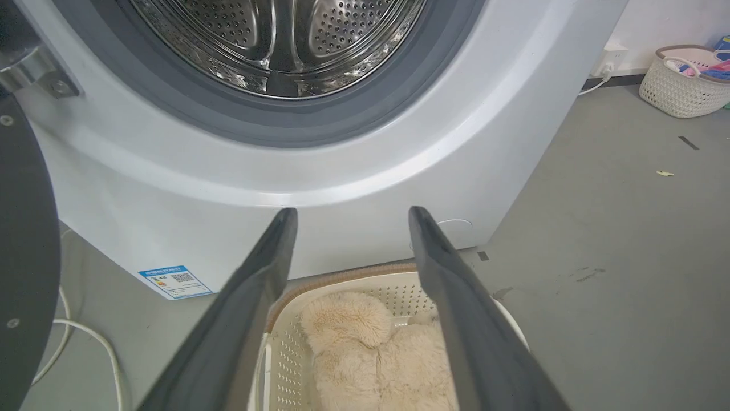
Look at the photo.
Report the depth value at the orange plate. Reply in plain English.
No orange plate in view, so I can't say.
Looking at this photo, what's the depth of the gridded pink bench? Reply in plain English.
I don't see any gridded pink bench in this image.
Give the pixel coordinates of the plush laundry.
x=365, y=349
